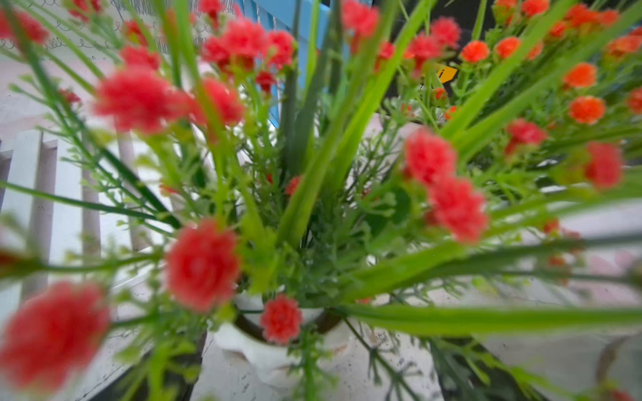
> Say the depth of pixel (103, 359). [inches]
Around 5.6 in.
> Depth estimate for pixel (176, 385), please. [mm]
About 78 mm from the camera.
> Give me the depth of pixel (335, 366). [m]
Pixel (335, 366) sits about 0.150 m away.
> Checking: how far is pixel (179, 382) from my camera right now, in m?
It's about 0.079 m away.
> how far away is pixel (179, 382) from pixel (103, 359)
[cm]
Around 11.4 cm.
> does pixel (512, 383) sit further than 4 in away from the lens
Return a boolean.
false
